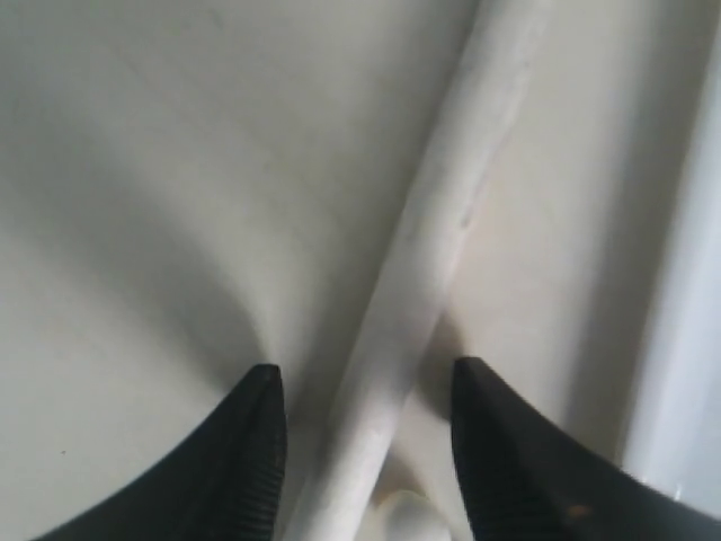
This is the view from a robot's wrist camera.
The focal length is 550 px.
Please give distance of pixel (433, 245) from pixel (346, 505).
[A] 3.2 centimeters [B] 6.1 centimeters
B
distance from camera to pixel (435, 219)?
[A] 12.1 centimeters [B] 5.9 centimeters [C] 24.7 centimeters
A
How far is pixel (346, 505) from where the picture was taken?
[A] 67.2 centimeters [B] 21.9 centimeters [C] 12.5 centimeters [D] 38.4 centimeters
C
